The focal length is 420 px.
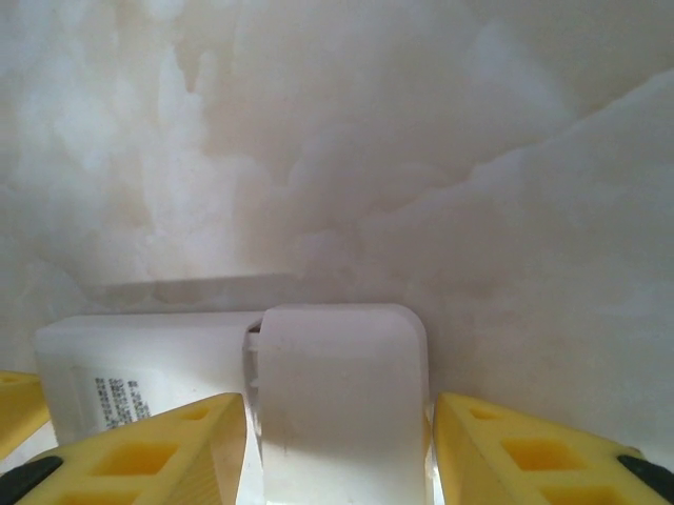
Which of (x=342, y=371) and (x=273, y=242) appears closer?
(x=342, y=371)

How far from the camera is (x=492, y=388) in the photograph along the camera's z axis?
0.094m

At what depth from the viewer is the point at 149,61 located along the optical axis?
0.116m

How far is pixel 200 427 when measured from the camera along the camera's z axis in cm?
7.3

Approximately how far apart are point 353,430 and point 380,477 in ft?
0.038

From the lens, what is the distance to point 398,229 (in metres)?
0.096

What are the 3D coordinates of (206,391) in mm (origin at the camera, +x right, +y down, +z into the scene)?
(-33, 35, 106)

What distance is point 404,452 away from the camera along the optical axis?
0.087 meters

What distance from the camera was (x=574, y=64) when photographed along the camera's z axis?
77mm

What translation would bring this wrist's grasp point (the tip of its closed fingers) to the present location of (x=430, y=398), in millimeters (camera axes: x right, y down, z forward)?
(22, -1, 7)

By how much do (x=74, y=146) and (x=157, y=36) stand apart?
0.049m

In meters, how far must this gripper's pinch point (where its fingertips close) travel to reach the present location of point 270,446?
0.018

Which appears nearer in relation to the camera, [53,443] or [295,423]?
[295,423]

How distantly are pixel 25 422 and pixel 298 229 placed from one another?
136 mm

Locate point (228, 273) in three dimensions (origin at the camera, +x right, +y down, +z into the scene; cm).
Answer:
(-3.1, 0.5, 11.8)

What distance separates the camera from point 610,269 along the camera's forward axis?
0.264 ft

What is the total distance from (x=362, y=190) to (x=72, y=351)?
102 mm

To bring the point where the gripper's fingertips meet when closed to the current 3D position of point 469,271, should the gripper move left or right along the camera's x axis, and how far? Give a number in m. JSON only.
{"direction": "right", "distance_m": 0.029}

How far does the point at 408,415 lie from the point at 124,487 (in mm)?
53

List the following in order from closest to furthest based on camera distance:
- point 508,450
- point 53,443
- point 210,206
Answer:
point 508,450, point 210,206, point 53,443

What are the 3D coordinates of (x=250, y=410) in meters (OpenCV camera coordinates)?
(-0.021, 0.037, 0.101)

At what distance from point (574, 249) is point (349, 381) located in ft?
0.175

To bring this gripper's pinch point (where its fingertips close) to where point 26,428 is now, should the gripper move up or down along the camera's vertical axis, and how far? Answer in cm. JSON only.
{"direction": "down", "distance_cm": 3.0}

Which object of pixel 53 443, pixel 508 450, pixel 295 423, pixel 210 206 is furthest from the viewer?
pixel 53 443

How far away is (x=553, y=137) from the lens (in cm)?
8.0

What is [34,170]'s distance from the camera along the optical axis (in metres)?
0.145

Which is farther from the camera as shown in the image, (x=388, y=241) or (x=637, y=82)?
(x=388, y=241)
